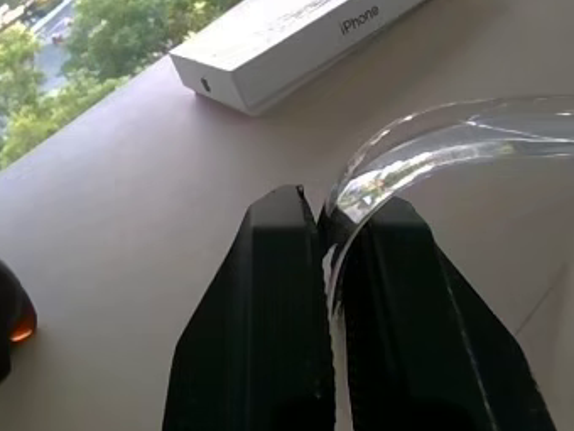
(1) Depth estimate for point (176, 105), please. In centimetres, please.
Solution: Approximately 42.7 cm
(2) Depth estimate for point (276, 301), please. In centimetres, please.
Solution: Approximately 7.0 cm
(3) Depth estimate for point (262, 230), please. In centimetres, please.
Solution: Approximately 8.0 cm
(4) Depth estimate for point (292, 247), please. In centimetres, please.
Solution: Approximately 7.7 cm
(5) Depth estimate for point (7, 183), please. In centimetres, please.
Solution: Approximately 44.2 cm
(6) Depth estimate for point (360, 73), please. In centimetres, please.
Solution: Approximately 36.1 cm
